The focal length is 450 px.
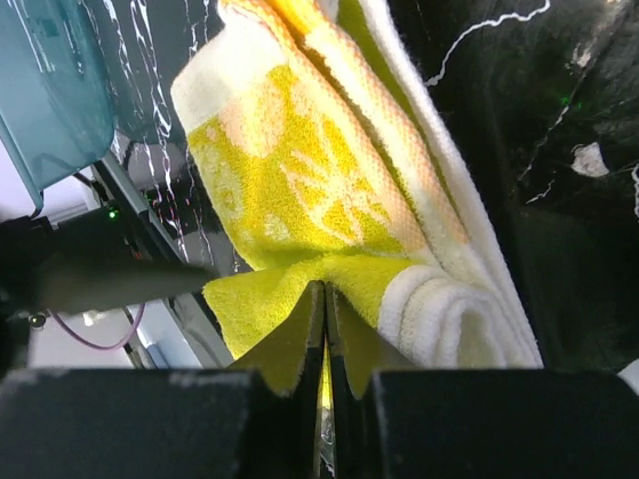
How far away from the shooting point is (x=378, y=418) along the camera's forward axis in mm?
33

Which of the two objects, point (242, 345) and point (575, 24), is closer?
point (575, 24)

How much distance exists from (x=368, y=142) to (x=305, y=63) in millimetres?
23

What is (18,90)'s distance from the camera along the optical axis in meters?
0.305

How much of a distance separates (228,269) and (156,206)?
129mm

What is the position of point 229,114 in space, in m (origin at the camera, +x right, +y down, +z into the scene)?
(-0.031, -0.042, 0.151)

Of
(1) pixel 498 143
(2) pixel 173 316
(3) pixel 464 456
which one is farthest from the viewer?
(2) pixel 173 316

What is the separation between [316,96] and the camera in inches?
4.27

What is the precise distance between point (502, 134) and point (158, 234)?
1.223 ft

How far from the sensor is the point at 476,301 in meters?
0.100

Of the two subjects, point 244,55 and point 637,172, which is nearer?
point 637,172

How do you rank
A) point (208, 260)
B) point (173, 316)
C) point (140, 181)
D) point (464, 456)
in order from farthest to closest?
point (173, 316)
point (140, 181)
point (208, 260)
point (464, 456)

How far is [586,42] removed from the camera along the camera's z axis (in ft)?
0.242

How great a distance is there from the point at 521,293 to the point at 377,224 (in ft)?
0.128

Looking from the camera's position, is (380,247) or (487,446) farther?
(380,247)

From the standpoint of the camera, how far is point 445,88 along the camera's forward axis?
101 millimetres

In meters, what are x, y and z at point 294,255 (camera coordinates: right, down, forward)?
(-0.009, 0.006, 0.159)

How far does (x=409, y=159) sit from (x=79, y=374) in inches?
3.19

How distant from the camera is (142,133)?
32.4 cm

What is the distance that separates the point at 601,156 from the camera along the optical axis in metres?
0.079

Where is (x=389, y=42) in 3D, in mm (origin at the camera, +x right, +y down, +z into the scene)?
(15, -44, 98)

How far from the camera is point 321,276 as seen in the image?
0.136 meters

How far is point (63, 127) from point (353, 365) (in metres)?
0.343
